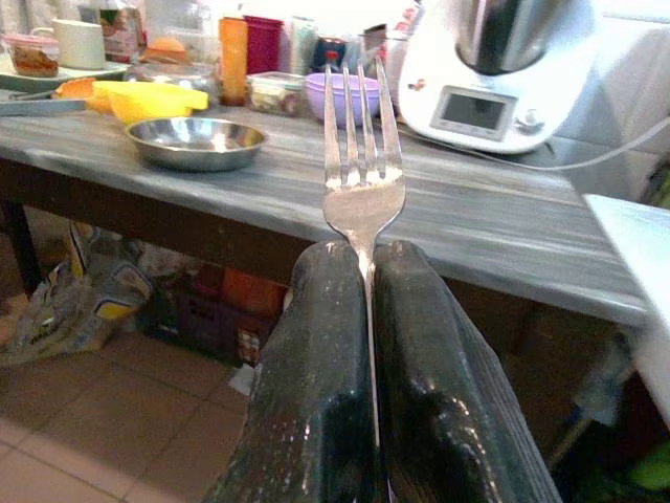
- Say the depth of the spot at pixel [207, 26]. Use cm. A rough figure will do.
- 104 cm.
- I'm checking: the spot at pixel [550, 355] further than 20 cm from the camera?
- Yes.
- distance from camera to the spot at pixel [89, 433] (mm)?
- 932 mm.
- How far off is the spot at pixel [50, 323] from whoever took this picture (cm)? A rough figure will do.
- 104 cm.
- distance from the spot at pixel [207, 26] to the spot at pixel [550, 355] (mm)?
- 1045 mm.
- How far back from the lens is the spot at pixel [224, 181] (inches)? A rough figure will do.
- 18 in.
